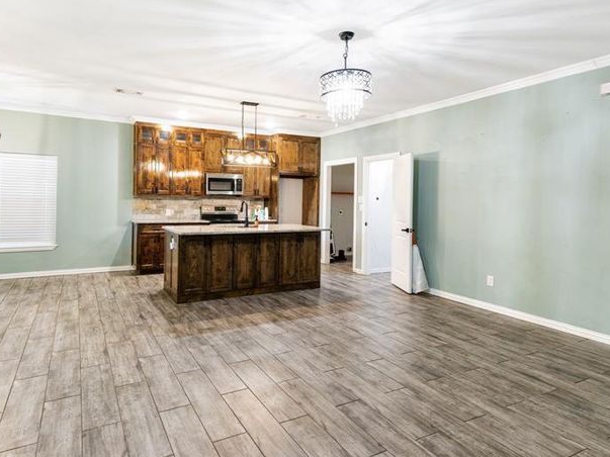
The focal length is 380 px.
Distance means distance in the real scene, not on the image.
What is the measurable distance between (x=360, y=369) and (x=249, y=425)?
111 cm

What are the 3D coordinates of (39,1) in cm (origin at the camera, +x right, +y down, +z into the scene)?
(-198, -169, 258)

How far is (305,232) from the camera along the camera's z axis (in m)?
5.53

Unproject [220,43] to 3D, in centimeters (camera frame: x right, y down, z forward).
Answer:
(-80, -172, 335)

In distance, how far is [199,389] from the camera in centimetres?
270

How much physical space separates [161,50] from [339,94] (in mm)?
1820

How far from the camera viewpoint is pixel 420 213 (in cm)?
581

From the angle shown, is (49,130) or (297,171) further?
(297,171)

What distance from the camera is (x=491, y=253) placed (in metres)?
4.89

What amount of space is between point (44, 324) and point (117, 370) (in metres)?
1.60

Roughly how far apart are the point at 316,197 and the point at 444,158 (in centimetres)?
325

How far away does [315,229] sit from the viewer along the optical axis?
18.1ft

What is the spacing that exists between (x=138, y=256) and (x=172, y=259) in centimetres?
173

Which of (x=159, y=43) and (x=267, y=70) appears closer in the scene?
(x=159, y=43)

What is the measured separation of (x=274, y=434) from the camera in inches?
88.6

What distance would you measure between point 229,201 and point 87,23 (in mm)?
4859

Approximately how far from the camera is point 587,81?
12.8ft

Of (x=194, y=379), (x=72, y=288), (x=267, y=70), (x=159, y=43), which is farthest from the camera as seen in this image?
(x=72, y=288)

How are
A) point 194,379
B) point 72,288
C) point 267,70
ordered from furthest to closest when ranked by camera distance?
point 72,288
point 267,70
point 194,379

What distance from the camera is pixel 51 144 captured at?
19.4 ft

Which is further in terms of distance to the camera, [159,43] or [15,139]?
[15,139]

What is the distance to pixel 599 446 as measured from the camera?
229 centimetres

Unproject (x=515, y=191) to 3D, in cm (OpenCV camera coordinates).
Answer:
(247, -46, 459)
